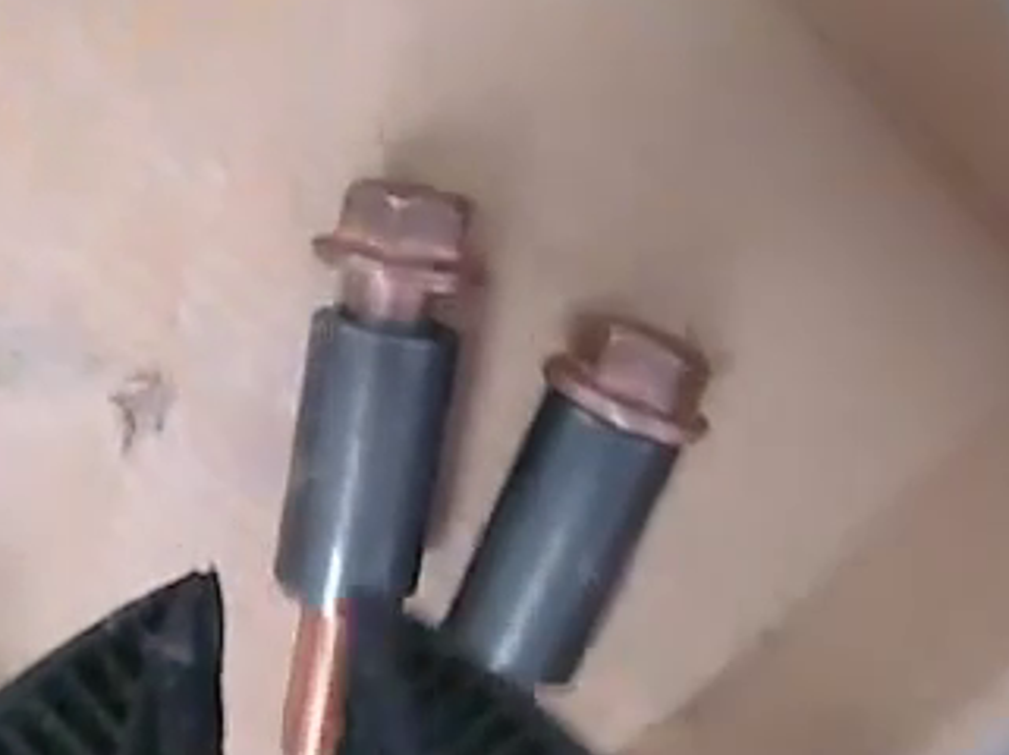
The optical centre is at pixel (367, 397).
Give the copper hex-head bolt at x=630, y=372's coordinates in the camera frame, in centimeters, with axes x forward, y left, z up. (16.1, -3.0, 0.3)
